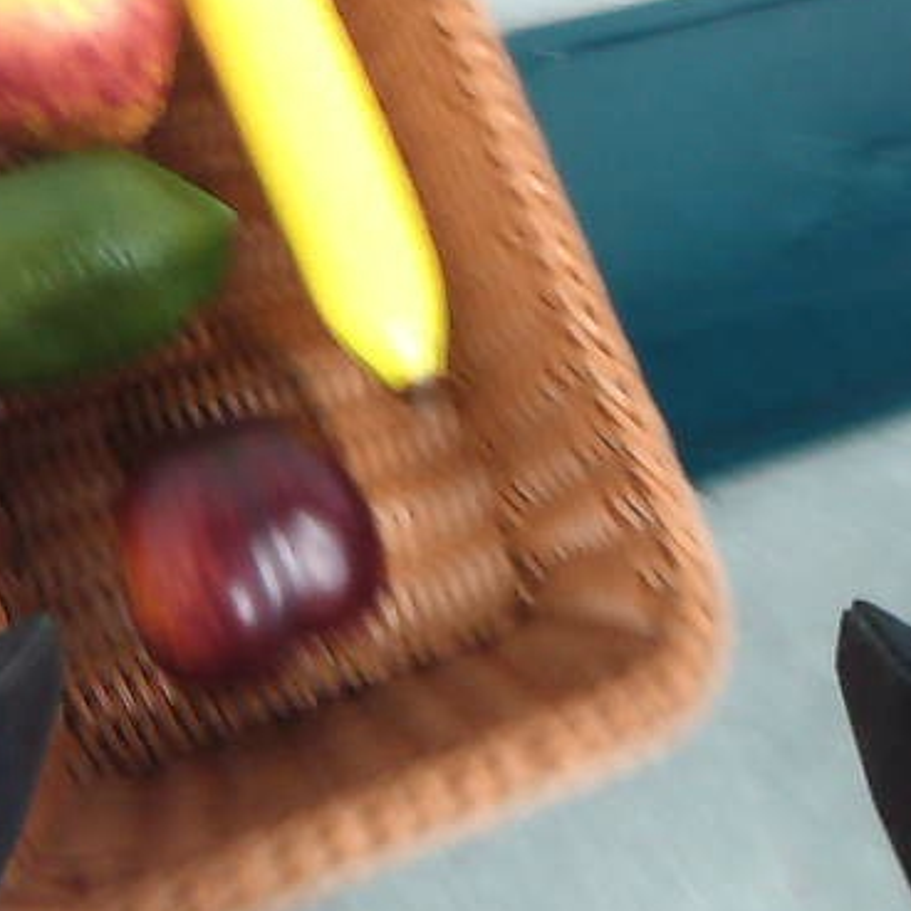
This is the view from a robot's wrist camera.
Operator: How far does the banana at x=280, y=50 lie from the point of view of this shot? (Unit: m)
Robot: 0.311
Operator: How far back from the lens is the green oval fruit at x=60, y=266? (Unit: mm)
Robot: 274
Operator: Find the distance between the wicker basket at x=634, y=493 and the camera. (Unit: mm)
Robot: 284
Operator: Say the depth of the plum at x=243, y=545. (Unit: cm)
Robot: 25.5
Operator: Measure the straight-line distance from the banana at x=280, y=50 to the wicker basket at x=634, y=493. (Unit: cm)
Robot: 15.4
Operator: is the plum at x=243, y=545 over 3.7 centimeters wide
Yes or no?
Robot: Yes.
